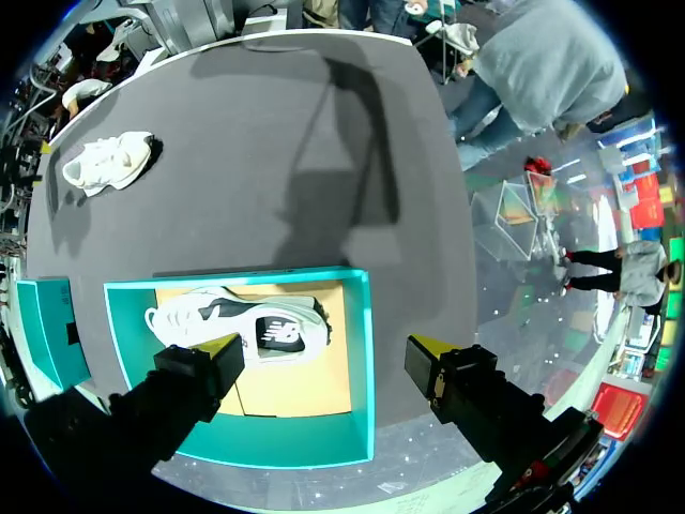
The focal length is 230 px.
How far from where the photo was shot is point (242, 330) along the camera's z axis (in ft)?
0.84

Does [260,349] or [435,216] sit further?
[435,216]

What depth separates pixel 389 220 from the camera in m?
0.39

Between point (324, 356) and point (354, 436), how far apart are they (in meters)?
0.16

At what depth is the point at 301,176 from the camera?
371 millimetres

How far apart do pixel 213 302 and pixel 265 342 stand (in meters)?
0.10

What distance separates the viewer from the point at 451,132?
1.364 ft

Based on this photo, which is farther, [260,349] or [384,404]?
[384,404]

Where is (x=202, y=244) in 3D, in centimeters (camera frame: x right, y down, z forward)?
(-23.1, -2.0, 34.8)

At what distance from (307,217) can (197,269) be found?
216 millimetres

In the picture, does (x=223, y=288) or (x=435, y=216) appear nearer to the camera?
(x=223, y=288)

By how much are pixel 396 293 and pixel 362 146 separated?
278mm

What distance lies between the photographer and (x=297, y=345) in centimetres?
30.8

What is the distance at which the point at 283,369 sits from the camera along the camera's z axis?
35.4 cm

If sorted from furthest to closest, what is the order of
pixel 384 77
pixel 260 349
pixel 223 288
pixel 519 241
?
pixel 519 241 > pixel 384 77 > pixel 223 288 > pixel 260 349

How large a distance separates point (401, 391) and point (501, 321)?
1.47 meters

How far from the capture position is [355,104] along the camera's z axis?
1.270ft

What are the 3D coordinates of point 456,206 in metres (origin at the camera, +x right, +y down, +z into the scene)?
(0.252, -0.104, 0.415)

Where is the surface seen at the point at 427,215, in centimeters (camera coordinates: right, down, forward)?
(17.4, -7.7, 39.9)

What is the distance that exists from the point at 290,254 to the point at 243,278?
0.486 ft

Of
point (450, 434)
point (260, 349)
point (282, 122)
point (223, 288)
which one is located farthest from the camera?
point (450, 434)

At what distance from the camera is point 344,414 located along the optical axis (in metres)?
0.36

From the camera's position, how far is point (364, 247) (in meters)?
0.38
